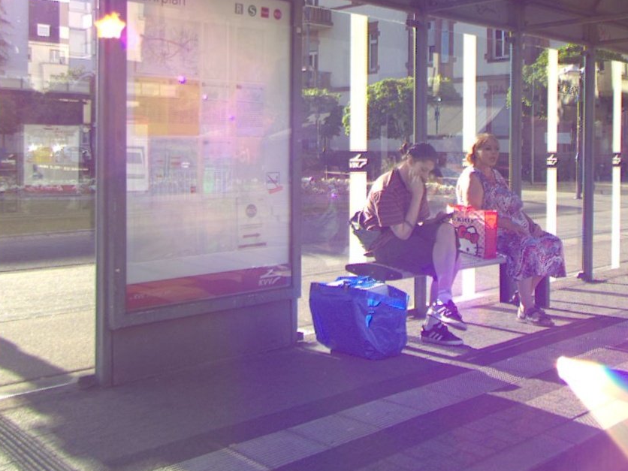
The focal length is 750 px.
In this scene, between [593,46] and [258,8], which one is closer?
[258,8]

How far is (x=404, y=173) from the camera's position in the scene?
4876 mm

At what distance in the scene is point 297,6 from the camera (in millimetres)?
4492

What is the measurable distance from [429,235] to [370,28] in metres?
1.50

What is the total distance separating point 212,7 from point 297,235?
1452 mm

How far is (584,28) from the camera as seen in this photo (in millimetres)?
7170

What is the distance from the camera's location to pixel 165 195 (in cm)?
411

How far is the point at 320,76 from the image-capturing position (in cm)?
4658

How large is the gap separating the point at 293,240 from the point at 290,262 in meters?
4.32

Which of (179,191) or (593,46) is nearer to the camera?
(179,191)

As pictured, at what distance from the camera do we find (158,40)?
391 centimetres

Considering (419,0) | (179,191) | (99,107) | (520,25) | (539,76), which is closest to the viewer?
(99,107)

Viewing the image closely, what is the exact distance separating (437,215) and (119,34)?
2.30 m

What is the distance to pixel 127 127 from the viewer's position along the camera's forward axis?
379 cm

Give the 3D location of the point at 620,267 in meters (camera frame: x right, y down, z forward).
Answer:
(3.20, 0.30, 8.05)

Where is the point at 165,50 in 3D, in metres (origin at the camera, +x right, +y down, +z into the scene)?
(-0.81, -0.97, 3.95)

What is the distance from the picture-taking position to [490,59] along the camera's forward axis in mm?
37514

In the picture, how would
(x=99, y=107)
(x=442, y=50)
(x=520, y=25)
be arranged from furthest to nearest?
1. (x=442, y=50)
2. (x=520, y=25)
3. (x=99, y=107)

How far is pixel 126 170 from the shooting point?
3807mm

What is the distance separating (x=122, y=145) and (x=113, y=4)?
0.70 m

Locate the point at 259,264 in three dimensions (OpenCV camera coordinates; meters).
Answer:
(-0.66, 0.33, 9.01)

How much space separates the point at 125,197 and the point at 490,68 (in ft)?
119

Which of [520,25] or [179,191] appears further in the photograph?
[520,25]
